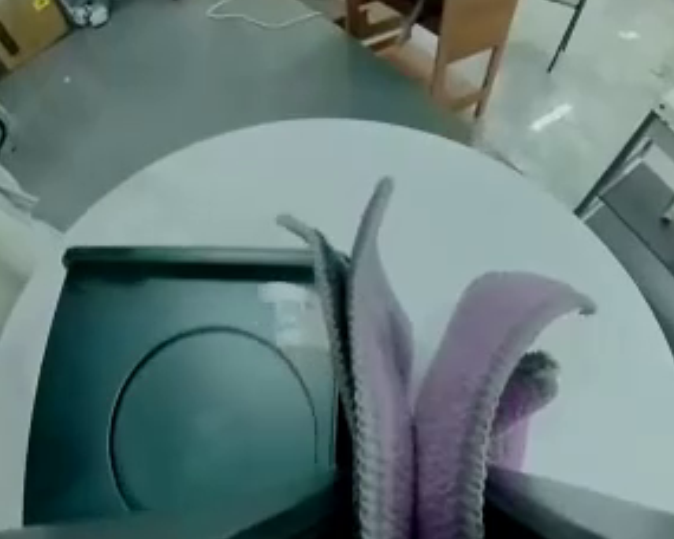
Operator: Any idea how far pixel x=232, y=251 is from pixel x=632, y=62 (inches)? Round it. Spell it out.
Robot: One hundred sixteen inches
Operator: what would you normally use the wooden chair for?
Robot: It's for sitting on.
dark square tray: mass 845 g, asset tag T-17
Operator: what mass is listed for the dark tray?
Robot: 845 g
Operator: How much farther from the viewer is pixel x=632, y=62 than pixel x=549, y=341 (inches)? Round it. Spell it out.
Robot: Sixty-one inches
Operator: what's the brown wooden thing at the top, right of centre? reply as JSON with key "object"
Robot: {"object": "chair"}
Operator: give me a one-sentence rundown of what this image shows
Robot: A wrist or gripper camera looks down at a round white table with a dark square tray-like object on it and purple towel-like cloth with grey stitched edges near the gripper, with a wooden chair and the floor behind.
